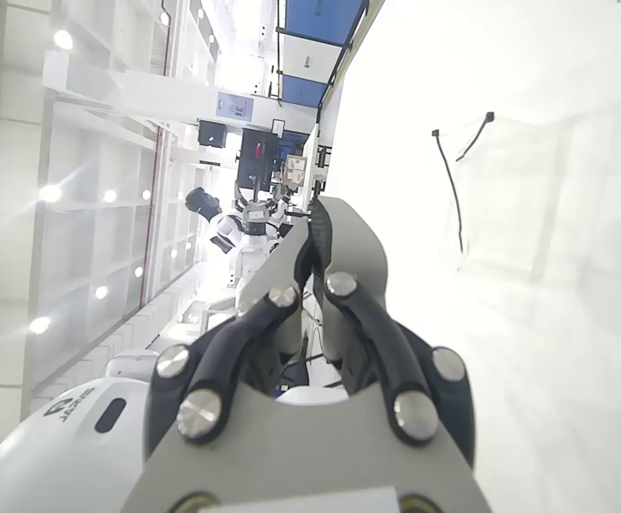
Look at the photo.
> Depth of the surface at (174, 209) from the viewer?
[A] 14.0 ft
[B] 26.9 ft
[B]
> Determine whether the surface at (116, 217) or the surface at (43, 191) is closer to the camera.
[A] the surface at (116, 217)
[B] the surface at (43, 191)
[B]
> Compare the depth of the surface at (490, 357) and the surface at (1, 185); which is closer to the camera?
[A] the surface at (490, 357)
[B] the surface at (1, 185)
[A]
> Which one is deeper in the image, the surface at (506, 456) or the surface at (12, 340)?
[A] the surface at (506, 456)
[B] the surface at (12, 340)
[B]
